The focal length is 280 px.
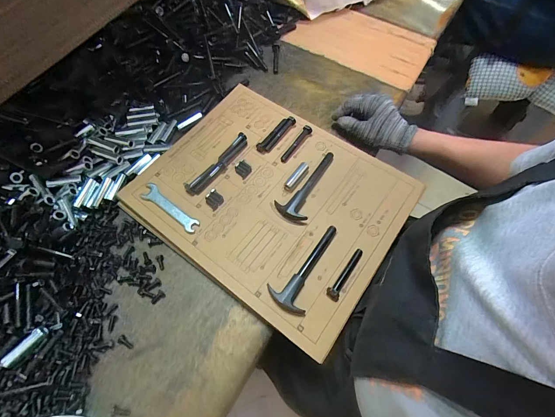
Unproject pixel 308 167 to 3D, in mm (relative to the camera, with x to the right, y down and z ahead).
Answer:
(47, -62, 433)

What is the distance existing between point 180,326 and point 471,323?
1.058 feet

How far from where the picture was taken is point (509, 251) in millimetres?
203

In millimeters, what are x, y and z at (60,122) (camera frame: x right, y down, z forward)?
(-329, -130, 426)

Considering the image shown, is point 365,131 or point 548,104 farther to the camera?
point 548,104

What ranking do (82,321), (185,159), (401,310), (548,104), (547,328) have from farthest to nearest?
(548,104), (185,159), (82,321), (401,310), (547,328)

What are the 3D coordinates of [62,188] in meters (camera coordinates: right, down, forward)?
(-0.323, -0.030, 0.422)

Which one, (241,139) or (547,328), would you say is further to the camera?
(241,139)

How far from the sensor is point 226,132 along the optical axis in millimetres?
463

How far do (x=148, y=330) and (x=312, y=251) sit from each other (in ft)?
0.779

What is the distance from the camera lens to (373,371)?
229mm

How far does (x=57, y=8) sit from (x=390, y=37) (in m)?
0.566

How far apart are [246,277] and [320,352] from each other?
0.127m

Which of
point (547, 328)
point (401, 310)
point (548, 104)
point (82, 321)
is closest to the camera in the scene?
point (547, 328)

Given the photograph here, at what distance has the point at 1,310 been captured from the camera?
0.327m

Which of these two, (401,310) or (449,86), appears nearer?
(401,310)

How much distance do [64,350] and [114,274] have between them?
98mm

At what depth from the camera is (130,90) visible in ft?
1.562

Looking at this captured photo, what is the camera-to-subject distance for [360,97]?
450 millimetres

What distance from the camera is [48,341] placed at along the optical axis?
327 millimetres

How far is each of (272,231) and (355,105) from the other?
23.9 centimetres

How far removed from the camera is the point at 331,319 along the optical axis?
35.2 cm

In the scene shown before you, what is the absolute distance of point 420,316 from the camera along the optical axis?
22.0 cm
